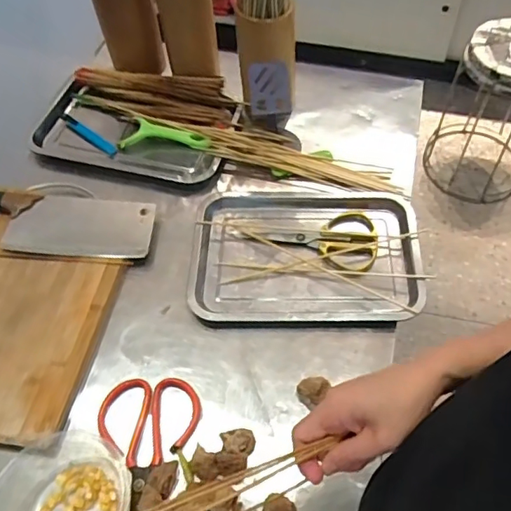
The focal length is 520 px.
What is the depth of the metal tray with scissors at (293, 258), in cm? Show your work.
Edges: (189, 277), (428, 276)
Actual size across the line of sight ≈ 32.7 cm
Apparent size = √((428 - 189)² + (277 - 276)²) = 239 px
Depth = focal length · actual size / apparent size = 520 · 32.7 / 239 = 71.1 cm
